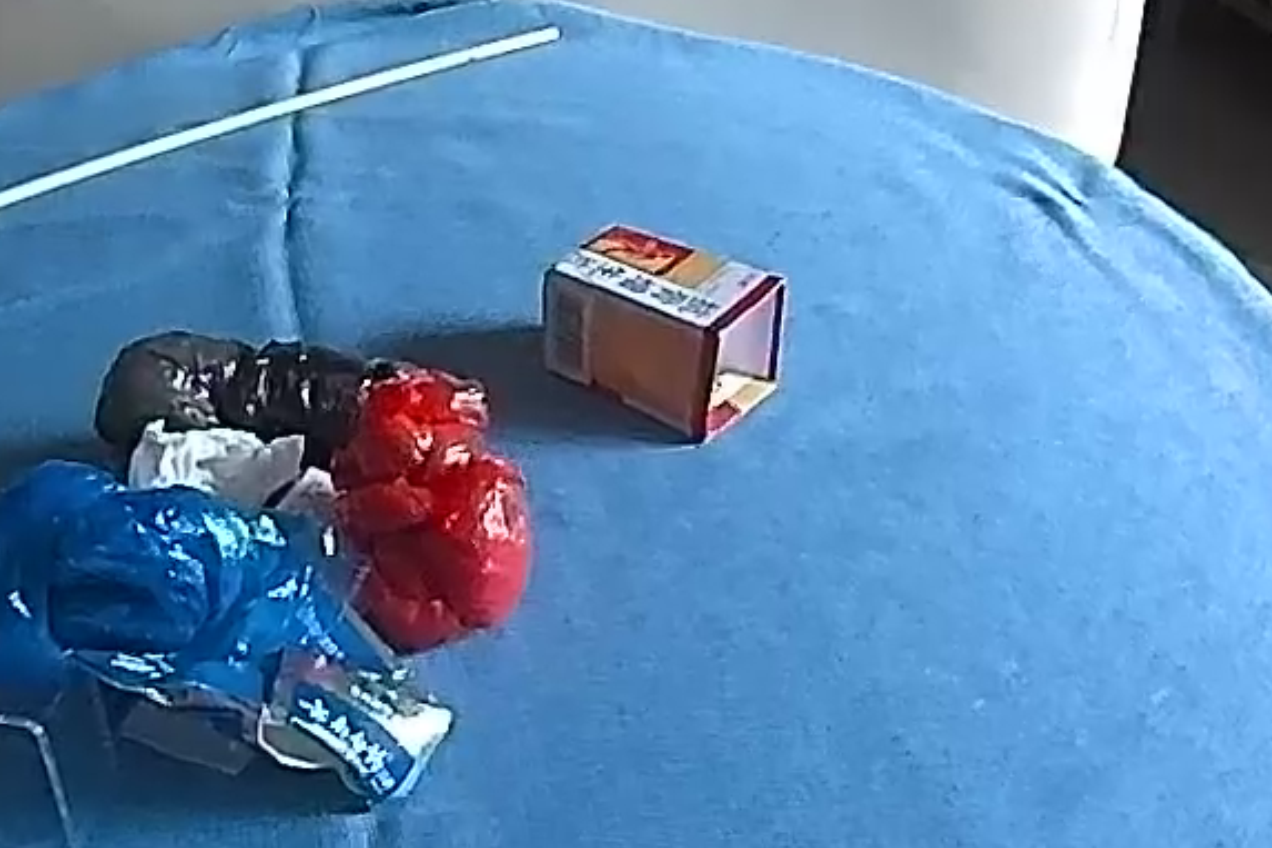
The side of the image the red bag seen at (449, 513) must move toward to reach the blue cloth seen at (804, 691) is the right.
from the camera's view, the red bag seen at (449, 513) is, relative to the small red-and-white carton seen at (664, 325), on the left.
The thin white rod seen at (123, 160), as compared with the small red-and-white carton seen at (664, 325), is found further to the left in the image.
